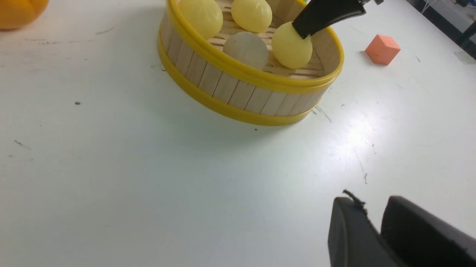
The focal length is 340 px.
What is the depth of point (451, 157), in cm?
48.5
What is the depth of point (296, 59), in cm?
41.8
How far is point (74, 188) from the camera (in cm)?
25.8
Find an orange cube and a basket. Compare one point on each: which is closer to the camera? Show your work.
Orange cube: at (382, 50), depth ≈ 57.1 cm
Basket: at (270, 96), depth ≈ 35.0 cm
Depths: 35.0 < 57.1
Closer: basket
